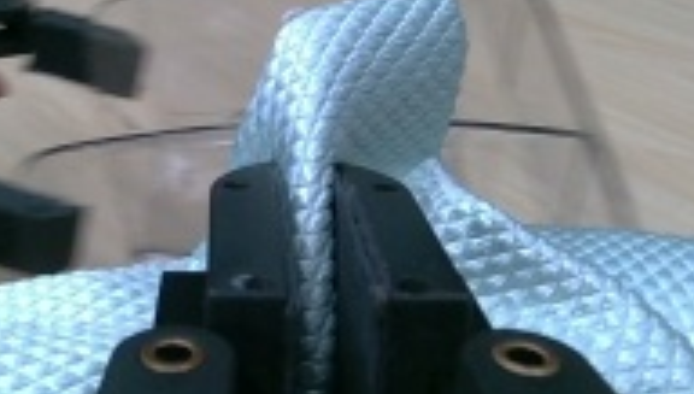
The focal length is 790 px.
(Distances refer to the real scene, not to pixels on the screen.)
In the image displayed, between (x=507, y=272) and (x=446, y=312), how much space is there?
39 millimetres

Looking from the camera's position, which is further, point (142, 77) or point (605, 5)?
point (605, 5)

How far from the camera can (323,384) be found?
0.087 m

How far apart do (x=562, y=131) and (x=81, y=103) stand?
251 millimetres

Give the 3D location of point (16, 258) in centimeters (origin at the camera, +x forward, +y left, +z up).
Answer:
(19.4, 8.5, -1.6)

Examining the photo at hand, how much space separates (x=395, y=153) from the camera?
125 millimetres

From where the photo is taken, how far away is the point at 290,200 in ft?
0.319

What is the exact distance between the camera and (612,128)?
39.8 centimetres

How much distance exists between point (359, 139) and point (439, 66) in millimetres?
20

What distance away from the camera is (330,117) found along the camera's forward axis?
108 mm

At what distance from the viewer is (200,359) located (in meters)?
0.066

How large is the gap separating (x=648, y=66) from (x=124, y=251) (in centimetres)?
28.7

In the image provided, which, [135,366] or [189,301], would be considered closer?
[135,366]

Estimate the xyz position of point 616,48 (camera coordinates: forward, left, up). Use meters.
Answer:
(0.451, -0.144, 0.081)

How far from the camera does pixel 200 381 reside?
0.208 feet

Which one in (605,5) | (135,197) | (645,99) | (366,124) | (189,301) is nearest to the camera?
(189,301)

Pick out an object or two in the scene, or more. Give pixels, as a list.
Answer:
- cloth [616,334]

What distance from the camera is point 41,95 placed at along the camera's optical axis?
42.7 cm
